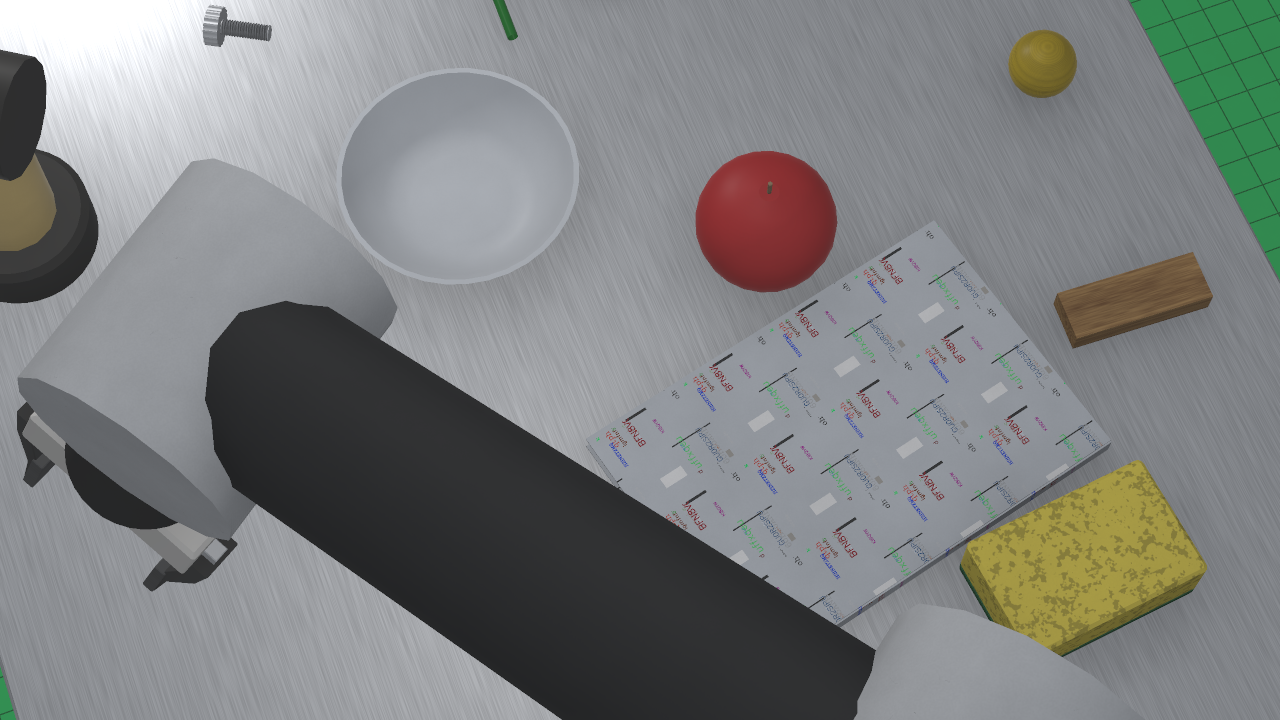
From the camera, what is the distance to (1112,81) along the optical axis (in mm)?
1499

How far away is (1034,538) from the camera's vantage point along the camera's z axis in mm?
1346

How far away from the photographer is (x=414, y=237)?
145.3 centimetres

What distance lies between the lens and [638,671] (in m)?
0.859

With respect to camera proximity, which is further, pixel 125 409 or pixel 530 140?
pixel 530 140

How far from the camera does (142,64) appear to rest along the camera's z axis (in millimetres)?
1501

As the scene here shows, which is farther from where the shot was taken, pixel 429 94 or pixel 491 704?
pixel 429 94

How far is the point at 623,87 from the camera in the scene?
4.908 feet

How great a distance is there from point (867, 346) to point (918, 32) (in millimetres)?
214

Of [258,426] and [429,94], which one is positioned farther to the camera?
[429,94]

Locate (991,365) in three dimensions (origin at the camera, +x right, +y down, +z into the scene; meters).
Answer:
(0.197, 0.003, 1.414)

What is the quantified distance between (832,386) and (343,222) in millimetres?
299

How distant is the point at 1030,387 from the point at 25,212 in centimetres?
56.3

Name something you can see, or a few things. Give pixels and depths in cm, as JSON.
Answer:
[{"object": "book", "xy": [858, 432], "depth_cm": 139.8}, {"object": "ball", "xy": [1042, 63], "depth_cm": 146.1}]

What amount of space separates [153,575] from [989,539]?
43.8cm

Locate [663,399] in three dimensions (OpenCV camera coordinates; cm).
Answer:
(1.3, 2.2, 140.5)

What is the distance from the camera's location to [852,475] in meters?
1.388

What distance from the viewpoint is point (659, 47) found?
1.507 m
